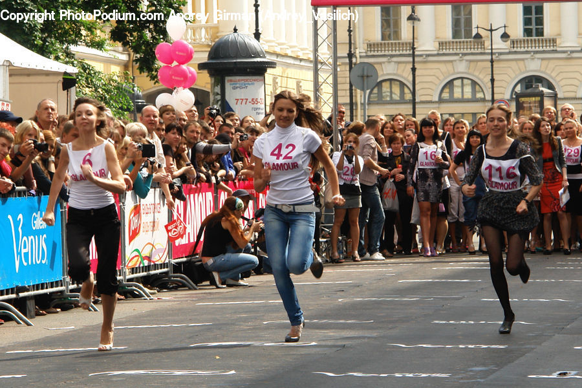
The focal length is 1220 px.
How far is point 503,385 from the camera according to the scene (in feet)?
23.5

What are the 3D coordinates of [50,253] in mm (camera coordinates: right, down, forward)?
(-2398, 597, 12133)

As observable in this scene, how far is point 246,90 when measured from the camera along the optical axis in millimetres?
23703

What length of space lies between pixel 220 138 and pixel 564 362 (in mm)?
9136

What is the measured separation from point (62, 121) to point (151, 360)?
5.29 m

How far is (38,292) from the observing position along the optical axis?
38.9 ft

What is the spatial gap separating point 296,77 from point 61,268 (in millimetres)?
44160

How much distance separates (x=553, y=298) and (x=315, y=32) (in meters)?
8.23

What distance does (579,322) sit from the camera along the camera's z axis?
1028 centimetres

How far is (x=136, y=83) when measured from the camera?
51719 mm

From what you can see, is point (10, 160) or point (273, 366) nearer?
point (273, 366)

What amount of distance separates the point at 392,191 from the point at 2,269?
855cm

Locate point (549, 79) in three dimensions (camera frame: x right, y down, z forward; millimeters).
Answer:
(16672, -7408, 78438)

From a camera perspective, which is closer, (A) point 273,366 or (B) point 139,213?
(A) point 273,366

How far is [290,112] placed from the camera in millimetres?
9398

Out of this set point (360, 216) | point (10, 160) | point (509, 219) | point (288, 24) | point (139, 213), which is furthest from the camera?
point (288, 24)

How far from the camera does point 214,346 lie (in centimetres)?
916

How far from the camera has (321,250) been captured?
1792 cm

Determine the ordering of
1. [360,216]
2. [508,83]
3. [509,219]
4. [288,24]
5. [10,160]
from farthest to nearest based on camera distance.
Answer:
[508,83]
[288,24]
[360,216]
[10,160]
[509,219]

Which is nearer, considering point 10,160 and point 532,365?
point 532,365

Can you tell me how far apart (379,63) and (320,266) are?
70.7 m

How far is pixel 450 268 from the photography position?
1591 cm

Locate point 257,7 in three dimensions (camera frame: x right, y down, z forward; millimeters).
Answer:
(-1171, -6562, 42750)
